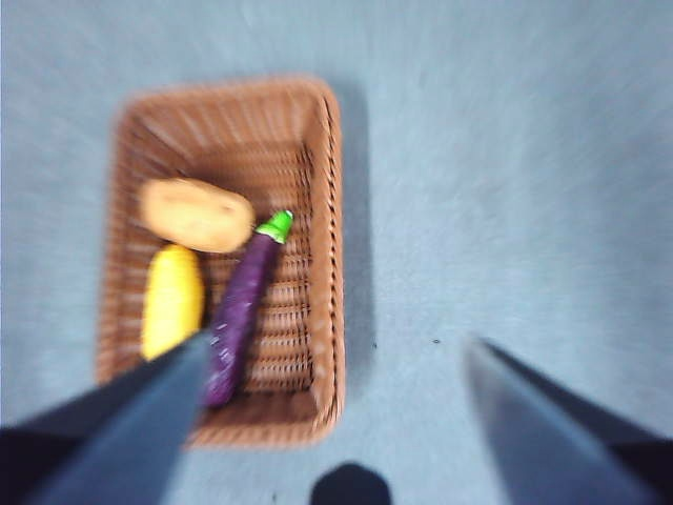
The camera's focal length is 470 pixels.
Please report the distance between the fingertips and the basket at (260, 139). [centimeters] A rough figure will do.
34
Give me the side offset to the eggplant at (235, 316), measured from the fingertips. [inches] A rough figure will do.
left: 3
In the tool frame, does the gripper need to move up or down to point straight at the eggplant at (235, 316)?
down
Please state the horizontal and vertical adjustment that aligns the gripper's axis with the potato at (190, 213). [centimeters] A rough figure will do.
left: 12, down: 3
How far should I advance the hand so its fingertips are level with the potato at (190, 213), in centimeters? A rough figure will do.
24
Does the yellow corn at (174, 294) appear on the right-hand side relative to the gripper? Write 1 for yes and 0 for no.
0
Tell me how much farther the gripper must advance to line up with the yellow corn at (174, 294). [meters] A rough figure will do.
0.23
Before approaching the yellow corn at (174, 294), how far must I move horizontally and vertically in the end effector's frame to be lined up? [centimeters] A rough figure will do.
left: 14, down: 10
